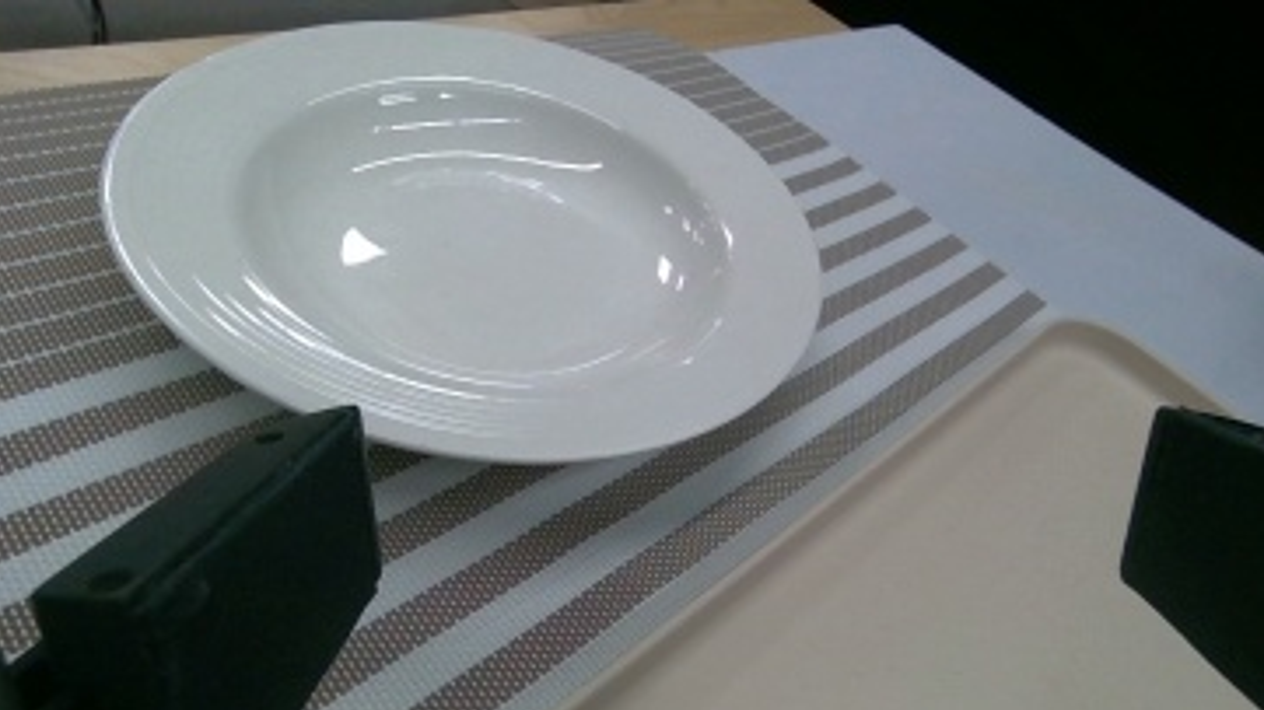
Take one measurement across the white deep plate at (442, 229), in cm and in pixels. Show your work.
True size ≈ 20.1 cm
Opposite edges: (101, 181), (816, 300)
Apparent size = √((816 − 101)² + (300 − 181)²) = 725 px
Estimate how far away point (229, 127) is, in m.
0.230
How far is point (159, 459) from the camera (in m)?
0.188
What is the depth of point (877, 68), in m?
0.491
